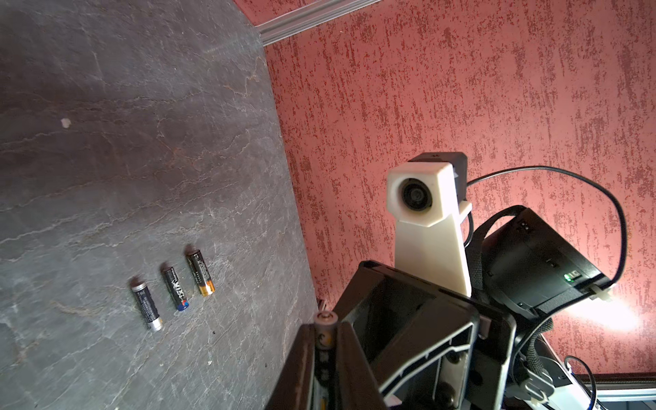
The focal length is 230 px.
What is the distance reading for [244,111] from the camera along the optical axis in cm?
43.2

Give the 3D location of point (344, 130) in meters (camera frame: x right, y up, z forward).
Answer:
(0.052, 0.188, 0.629)

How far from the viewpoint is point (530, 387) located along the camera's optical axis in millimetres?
191

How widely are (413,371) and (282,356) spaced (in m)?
0.38

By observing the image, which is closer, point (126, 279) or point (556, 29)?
point (126, 279)

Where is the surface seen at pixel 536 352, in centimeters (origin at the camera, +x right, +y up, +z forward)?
(18.3, -12.0, 19.9)

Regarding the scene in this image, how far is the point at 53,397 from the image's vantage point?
141 millimetres

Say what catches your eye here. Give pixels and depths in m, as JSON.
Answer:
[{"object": "black battery", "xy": [325, 318], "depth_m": 0.091}]

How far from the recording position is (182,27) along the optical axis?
1.007 feet

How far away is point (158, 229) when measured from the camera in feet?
0.74

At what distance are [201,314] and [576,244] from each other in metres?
0.81

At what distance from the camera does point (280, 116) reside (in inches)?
25.88

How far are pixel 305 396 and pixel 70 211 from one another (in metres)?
0.21

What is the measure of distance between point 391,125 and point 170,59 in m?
0.49

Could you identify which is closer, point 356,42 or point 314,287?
point 356,42

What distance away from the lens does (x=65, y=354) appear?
0.489 ft

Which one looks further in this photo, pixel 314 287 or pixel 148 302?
pixel 314 287

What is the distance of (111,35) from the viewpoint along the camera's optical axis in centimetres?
21.4
